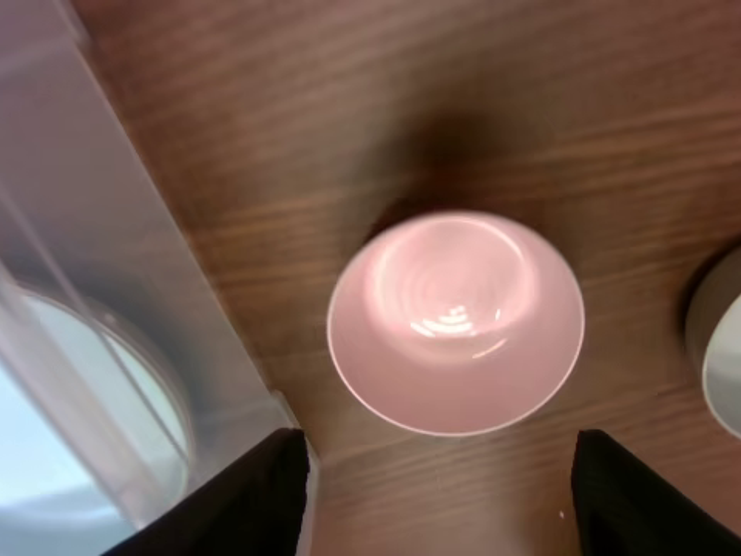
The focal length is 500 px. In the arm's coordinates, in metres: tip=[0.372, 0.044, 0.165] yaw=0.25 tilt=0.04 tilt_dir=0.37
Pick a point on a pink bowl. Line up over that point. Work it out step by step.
Pink bowl: at (457, 301)
Where the gripper would land: (419, 224)
Error right in the picture ≈ 0.022 m
Error up in the picture ≈ -0.055 m
Picture right, in the arm's axes = (cos(yaw), sin(yaw)) = (cos(0.25), sin(0.25)) = (0.969, 0.247)
Picture up, in the arm's axes = (-sin(yaw), cos(yaw)) = (-0.247, 0.969)
Move = error right · picture right + error up · picture up = 0.022 · (0.969, 0.247) + (-0.055) · (-0.247, 0.969) = (0.035, -0.048) m
New position = tip + move = (0.372, 0.044) + (0.035, -0.048) = (0.407, -0.004) m
Length of the move = √(0.035² + (-0.048)²) = 0.059 m
Lined up already (within 0.02 m)? 0.059 ≥ 0.02, so no
